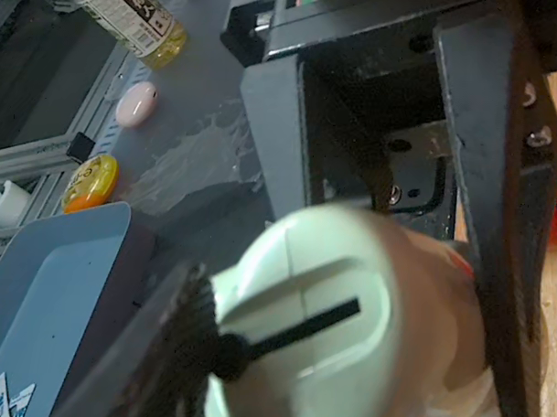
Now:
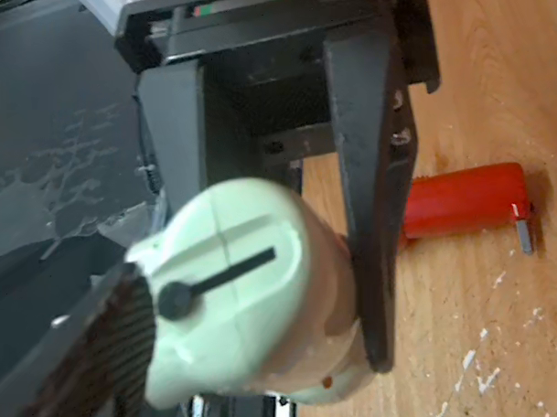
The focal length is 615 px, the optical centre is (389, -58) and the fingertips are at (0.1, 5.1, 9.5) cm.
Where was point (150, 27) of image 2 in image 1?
[255, 19]
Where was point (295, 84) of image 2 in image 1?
[411, 77]
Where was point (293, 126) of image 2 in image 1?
[418, 122]
